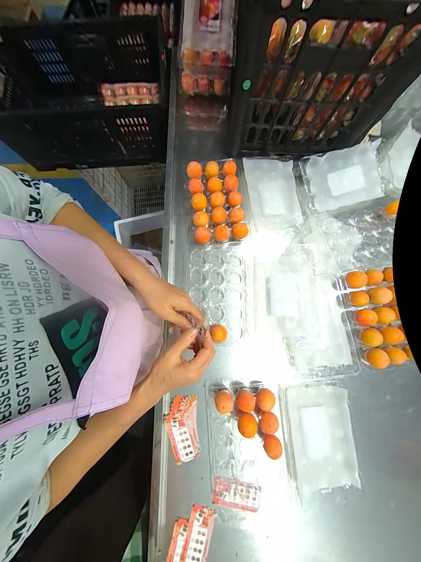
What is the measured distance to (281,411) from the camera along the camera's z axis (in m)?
0.397

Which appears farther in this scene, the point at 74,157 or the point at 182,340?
the point at 74,157

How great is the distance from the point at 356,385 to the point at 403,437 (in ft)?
0.432

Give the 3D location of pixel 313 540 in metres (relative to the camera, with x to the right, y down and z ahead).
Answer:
(0.210, 0.528, 0.368)

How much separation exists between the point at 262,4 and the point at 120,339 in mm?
509

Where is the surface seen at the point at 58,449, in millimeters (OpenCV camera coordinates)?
(-163, 181, 194)

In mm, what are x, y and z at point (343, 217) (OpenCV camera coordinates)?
(354, -170, 483)

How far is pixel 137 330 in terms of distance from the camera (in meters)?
0.250

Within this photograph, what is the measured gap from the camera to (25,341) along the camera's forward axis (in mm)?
155

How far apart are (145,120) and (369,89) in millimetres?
613

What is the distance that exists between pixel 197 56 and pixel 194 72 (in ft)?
0.108

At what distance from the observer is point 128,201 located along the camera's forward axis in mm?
1355

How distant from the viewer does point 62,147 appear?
66.3 centimetres

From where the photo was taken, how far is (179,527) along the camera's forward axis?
369 mm

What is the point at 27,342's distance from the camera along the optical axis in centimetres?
15.6

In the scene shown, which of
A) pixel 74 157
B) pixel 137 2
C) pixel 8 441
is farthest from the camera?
pixel 137 2

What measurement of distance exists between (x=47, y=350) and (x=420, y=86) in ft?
3.492

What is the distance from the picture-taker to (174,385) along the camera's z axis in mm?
273

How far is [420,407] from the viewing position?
16.45 inches

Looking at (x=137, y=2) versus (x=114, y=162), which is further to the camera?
(x=137, y=2)

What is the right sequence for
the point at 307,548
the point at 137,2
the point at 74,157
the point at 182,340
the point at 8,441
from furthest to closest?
the point at 137,2
the point at 74,157
the point at 307,548
the point at 182,340
the point at 8,441

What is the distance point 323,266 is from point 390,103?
358 mm

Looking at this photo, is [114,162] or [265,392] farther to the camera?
[114,162]
